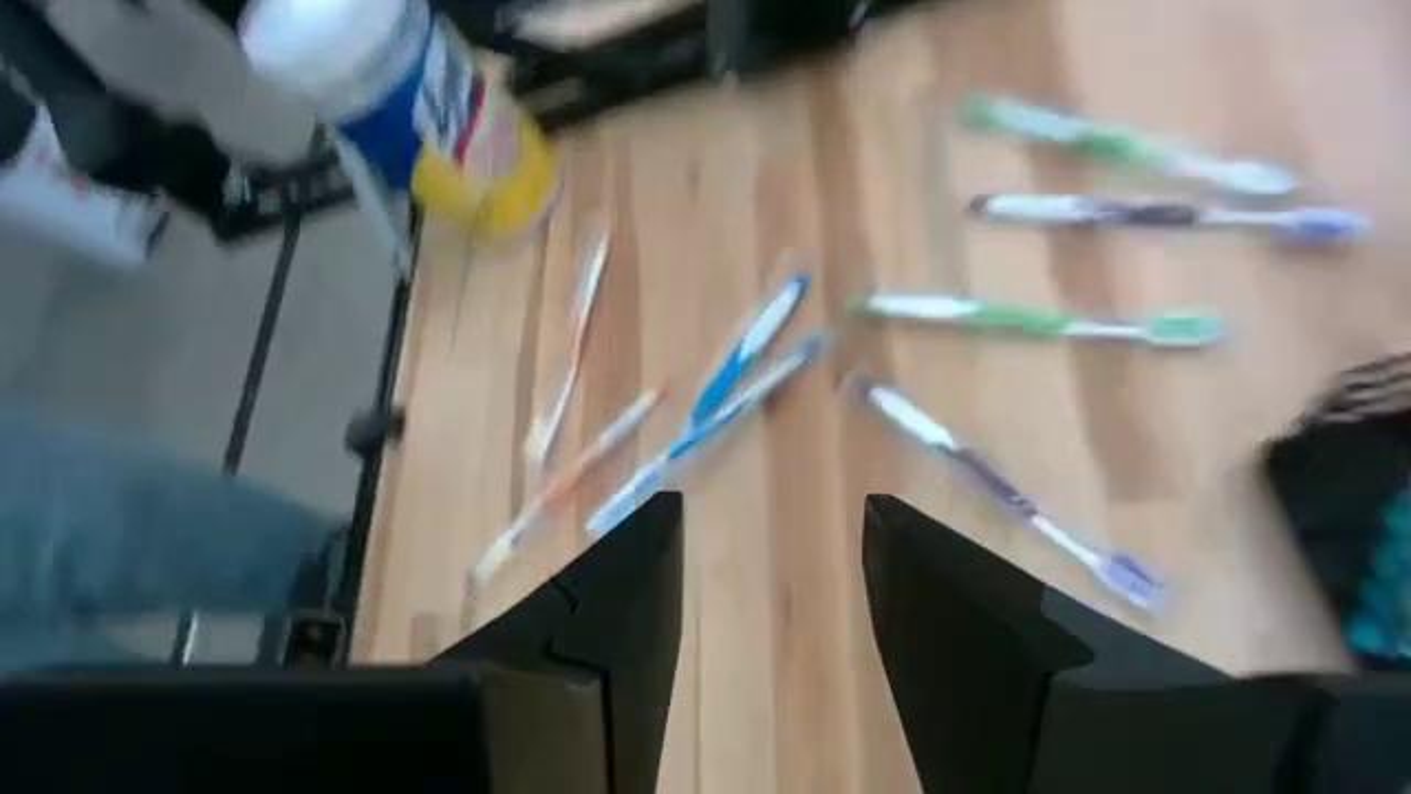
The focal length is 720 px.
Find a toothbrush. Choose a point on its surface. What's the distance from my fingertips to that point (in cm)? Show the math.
Where the fingertips would meet: pixel (775, 520), depth ≈ 10.9 cm
Toothbrush: pixel (1118, 572), depth ≈ 34.1 cm
Forward = object depth - fingertip depth = 34.1 - 10.9 = 23.2 cm
Right of the fingertips ≈ 18.8 cm
Down from the fingertips ≈ 6.5 cm
Straight-line distance = √(forward² + right² + down²) = √(23.2² + 18.8² + 6.5²) = 30.6 cm
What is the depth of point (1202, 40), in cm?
41.8
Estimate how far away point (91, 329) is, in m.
2.53
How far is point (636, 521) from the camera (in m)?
0.09
